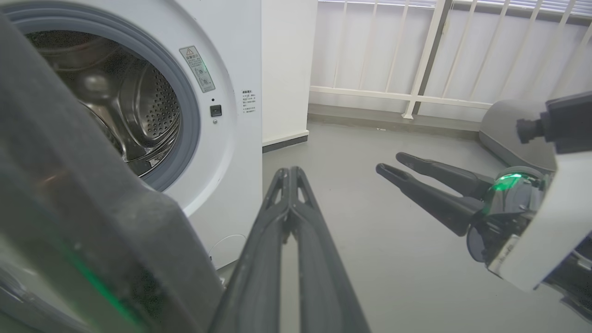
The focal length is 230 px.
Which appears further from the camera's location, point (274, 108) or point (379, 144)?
point (379, 144)

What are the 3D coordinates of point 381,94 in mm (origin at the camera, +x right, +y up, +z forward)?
(704, 539, 1822)

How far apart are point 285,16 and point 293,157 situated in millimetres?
695

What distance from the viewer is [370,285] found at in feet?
2.160

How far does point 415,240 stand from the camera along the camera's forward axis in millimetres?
806

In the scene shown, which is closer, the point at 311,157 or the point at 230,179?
the point at 230,179

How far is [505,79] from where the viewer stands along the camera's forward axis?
144.1 cm

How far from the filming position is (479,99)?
1561 millimetres

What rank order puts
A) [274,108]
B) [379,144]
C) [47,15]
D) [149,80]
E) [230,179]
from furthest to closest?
[379,144] → [274,108] → [149,80] → [230,179] → [47,15]

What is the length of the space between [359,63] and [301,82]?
2.510ft

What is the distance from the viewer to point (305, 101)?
4.379 feet

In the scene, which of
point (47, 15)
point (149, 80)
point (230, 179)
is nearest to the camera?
point (47, 15)

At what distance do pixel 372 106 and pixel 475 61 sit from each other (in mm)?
750

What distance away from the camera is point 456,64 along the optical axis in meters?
1.521

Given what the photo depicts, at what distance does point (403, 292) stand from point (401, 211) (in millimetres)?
369

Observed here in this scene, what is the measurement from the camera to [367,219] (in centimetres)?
89.2

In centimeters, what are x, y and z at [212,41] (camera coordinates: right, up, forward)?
(-13.7, 20.1, 37.9)

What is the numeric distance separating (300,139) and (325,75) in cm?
75.7

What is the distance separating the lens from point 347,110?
1.936 m

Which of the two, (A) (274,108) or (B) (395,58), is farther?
(B) (395,58)

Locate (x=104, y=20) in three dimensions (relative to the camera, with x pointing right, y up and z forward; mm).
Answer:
(-260, 193, 297)

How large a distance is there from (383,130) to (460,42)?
0.746m

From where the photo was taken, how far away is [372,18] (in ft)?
5.184
